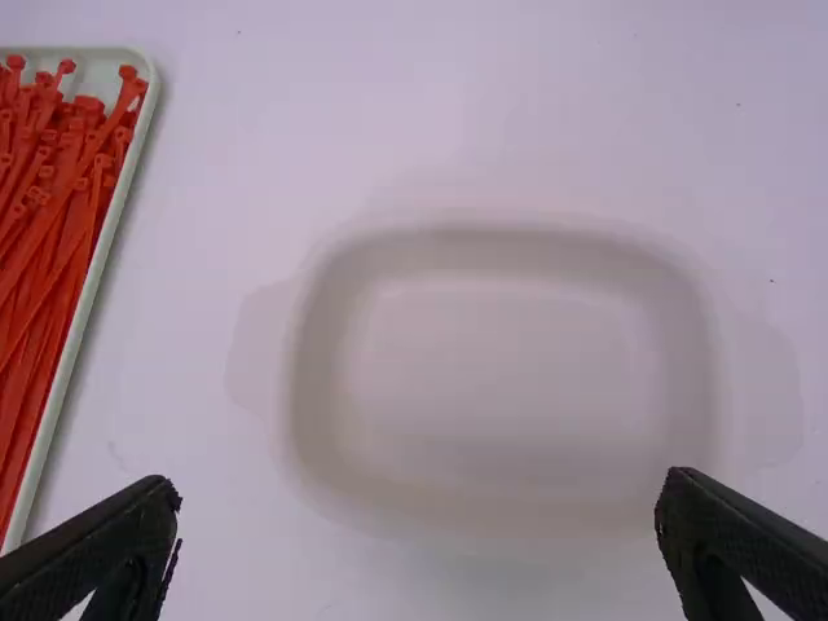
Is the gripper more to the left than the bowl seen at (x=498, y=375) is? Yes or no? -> Yes
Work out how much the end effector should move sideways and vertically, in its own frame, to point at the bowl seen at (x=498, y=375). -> 1.6 inches to the right / 2.6 inches down
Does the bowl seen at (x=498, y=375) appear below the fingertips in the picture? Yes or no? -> No
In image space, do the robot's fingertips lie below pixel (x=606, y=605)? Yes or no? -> No
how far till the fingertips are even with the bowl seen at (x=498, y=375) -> Around 5.7 inches
